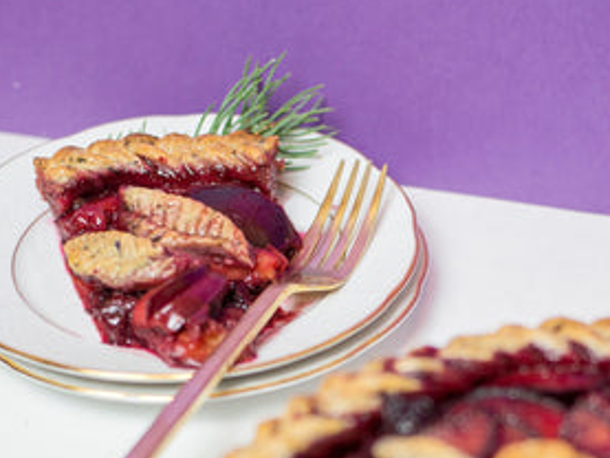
Kindly provide the distance between the green herb garnish located at (267, 117) and the gold fork located at (302, 276). [centimeters] Digits only.
11.9
Width of the green herb garnish located at (267, 117) greater than 2 centimeters? Yes or no?
Yes.
Let me know whether the pie located at (170, 234) exceeds 4 centimeters in width. Yes or no?
Yes.
